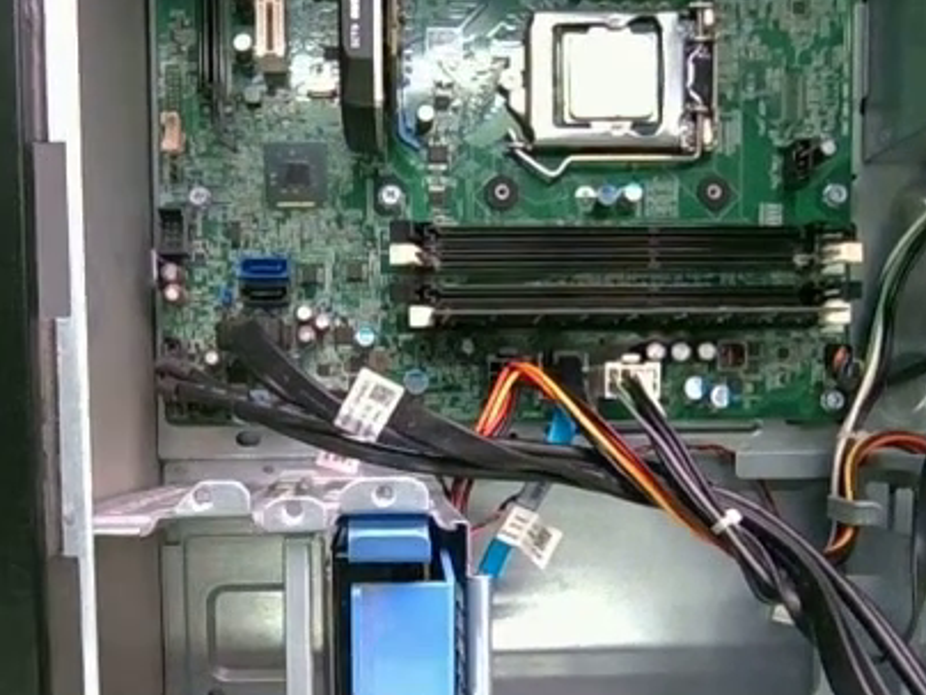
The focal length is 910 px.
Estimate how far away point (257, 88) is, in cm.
31.1
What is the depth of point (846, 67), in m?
0.319
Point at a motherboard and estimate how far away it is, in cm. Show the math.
Location: (459, 150)
Edge pixels: (154, 173), (851, 173)
Span in the image = 851 - 154 = 697 px
True span ≈ 24.6 cm
Distance = focal length * true span / span in the image = 910 * 24.6 / 697 = 32.1 cm
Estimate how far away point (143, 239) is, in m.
0.303
